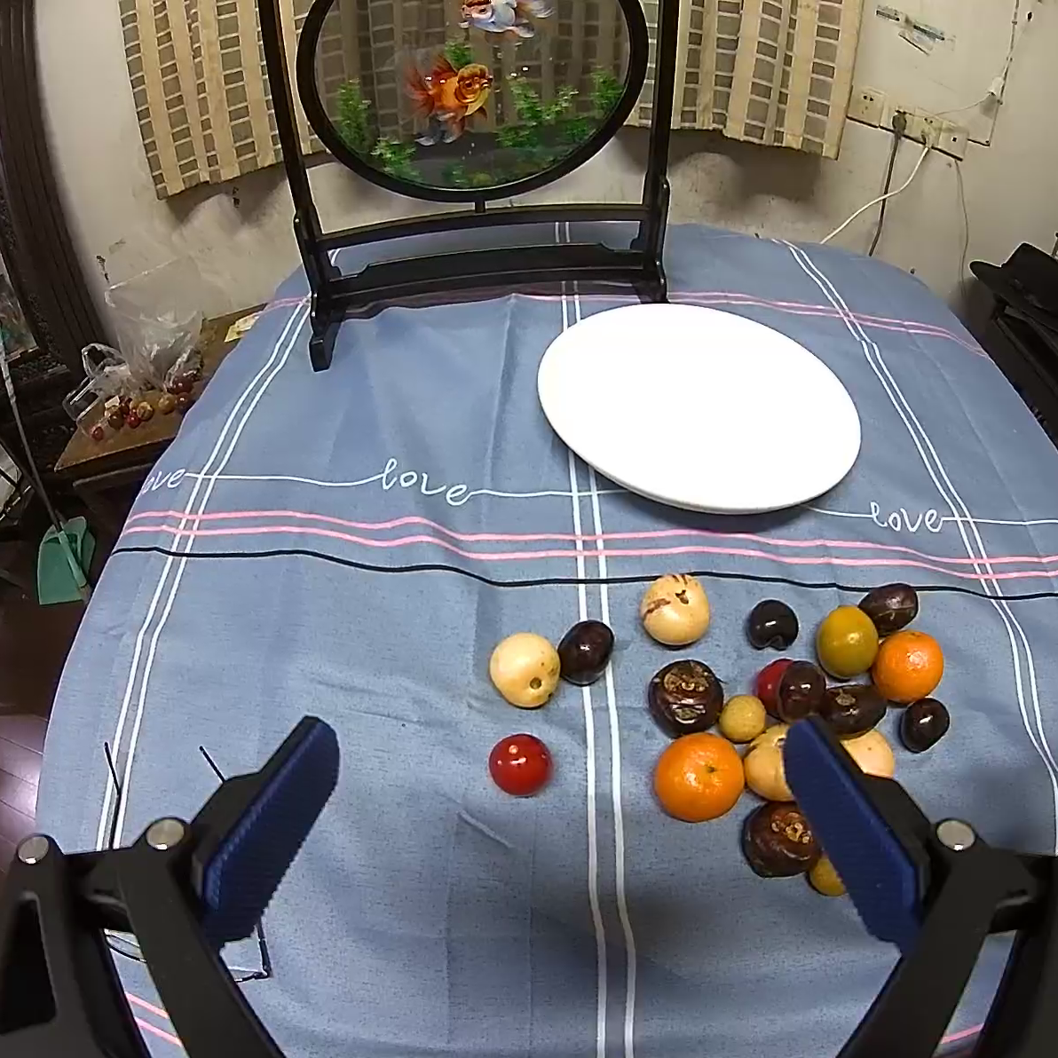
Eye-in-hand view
foreground pick, the bare white plate at (704, 410) vs the small red tomato-like fruit at (522, 762) ... The small red tomato-like fruit
the small red tomato-like fruit at (522, 762) est. width ... 3 cm
